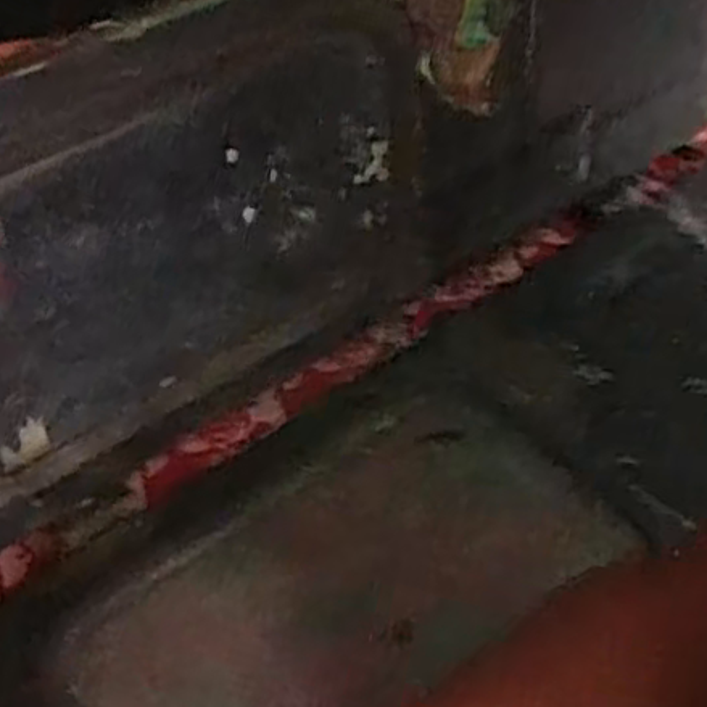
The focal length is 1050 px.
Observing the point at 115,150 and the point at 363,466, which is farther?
the point at 363,466

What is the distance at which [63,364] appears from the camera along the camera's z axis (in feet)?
2.423

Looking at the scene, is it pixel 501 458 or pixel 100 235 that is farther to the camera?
pixel 501 458

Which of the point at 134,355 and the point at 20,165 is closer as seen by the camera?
the point at 20,165

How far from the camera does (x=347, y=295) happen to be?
36.20 inches

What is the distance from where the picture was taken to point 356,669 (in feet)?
2.432

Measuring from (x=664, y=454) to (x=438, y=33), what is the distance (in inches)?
15.26

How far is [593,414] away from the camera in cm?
91.4

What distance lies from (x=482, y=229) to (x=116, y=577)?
1.653 feet

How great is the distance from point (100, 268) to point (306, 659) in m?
0.308

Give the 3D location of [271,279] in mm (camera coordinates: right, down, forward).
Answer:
(-66, -59, 832)

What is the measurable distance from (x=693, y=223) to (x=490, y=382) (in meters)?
0.305

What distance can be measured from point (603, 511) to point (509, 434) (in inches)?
3.68

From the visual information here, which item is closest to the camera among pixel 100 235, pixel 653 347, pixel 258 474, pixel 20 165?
pixel 20 165

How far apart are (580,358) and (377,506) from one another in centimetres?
23.5

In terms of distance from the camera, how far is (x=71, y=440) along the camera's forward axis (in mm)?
762

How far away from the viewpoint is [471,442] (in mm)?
896

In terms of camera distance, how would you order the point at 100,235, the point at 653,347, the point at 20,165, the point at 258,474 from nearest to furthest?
the point at 20,165 → the point at 100,235 → the point at 258,474 → the point at 653,347

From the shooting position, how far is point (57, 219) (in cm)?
67.6

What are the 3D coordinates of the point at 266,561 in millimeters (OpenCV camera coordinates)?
(-67, 156, 794)

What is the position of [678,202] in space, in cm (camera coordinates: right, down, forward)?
(31.7, -15.2, 110.0)

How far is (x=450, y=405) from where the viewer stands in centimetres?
90.9

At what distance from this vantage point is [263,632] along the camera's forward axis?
74.7 cm
